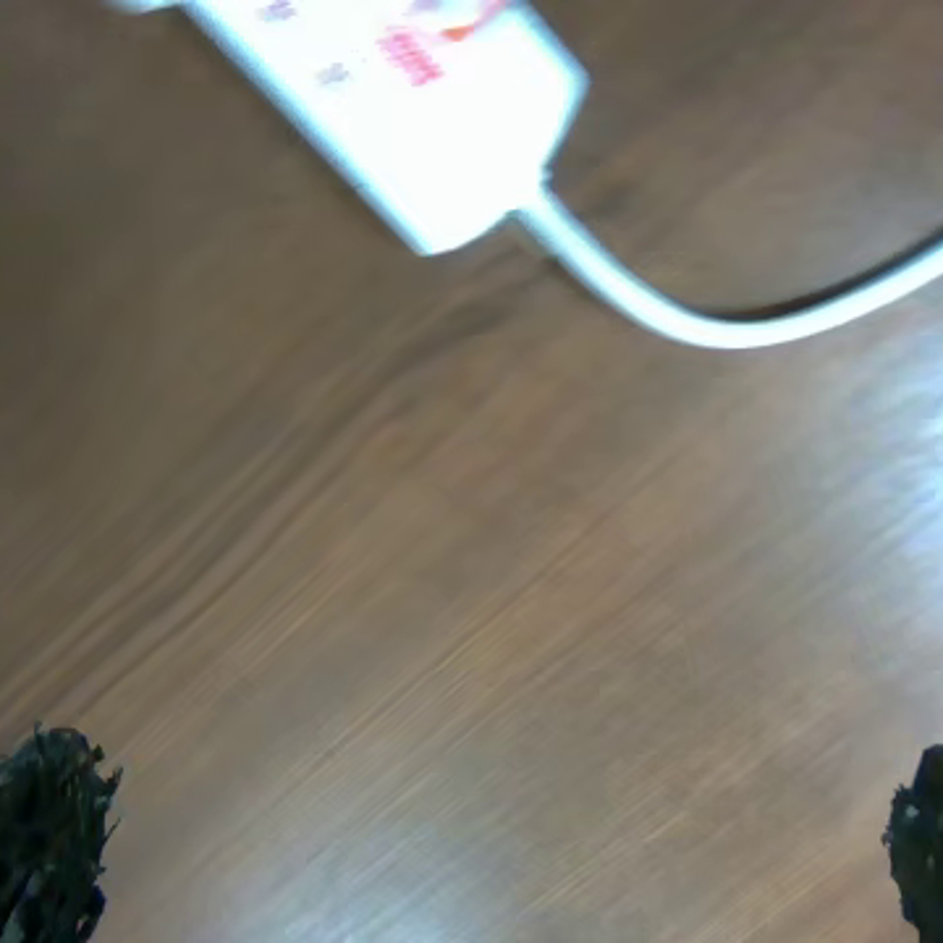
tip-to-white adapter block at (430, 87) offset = Left 0.023 m; up 0.070 m; forward 0.189 m.
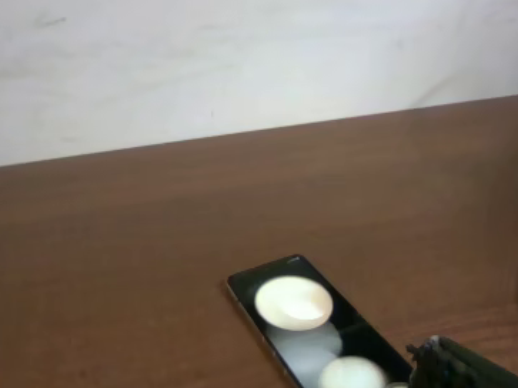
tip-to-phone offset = Right 0.086 m; down 0.151 m; forward 0.137 m.
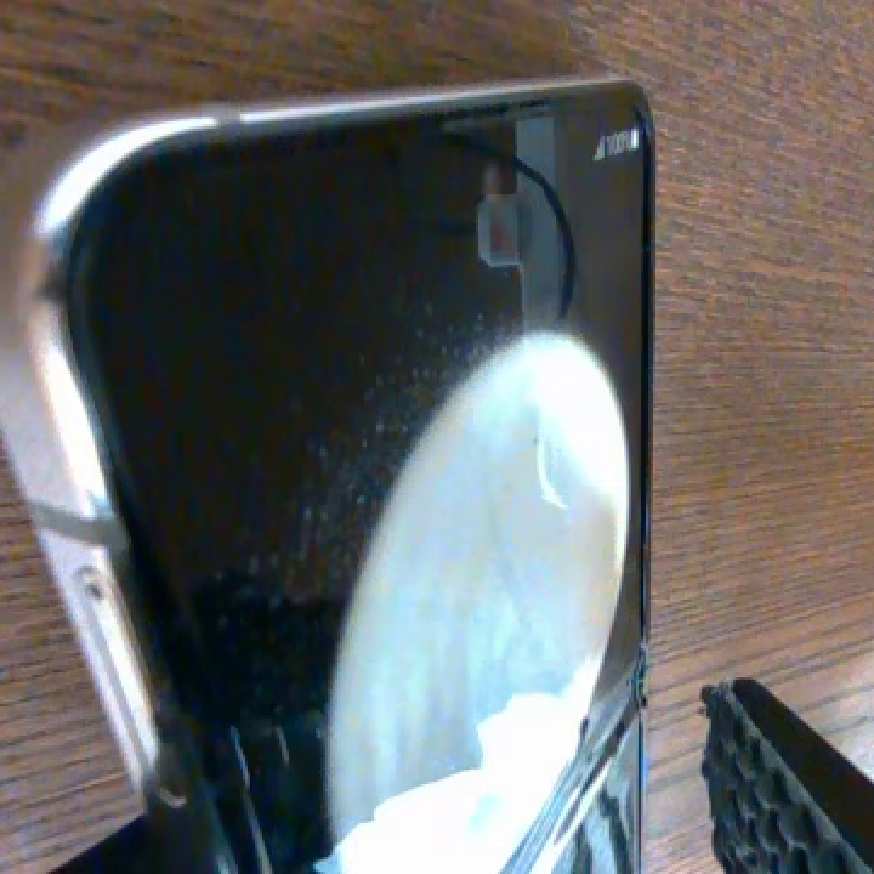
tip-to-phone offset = Left 0.020 m; up 0.054 m; back 0.007 m.
